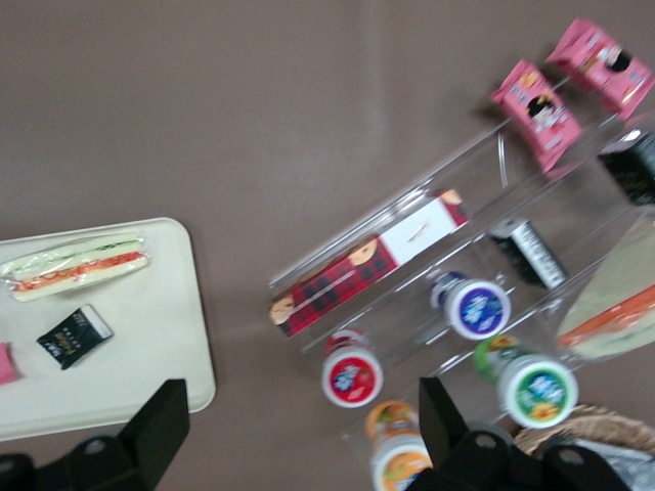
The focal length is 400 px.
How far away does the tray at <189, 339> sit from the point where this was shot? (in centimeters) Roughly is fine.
53 cm from the camera.
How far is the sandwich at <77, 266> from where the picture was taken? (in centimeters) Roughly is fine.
46 cm from the camera.
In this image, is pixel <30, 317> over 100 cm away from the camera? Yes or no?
No.
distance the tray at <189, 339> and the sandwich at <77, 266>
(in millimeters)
Around 165 mm, point to point.
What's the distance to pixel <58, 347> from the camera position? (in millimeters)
I'd estimate 500 mm.
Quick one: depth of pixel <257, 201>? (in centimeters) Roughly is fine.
Approximately 52 cm.
